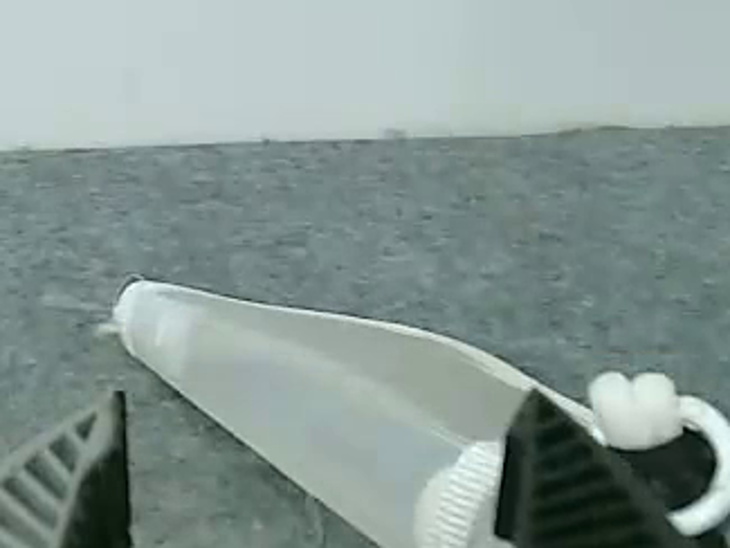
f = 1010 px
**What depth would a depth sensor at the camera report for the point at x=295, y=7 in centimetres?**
47.1

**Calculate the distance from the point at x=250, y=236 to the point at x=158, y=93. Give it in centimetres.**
11.3

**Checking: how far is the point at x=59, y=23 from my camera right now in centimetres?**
45.1

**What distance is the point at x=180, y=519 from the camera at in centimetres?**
30.0

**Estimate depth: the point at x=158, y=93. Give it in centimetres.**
47.7

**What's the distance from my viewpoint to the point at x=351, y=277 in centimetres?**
39.5

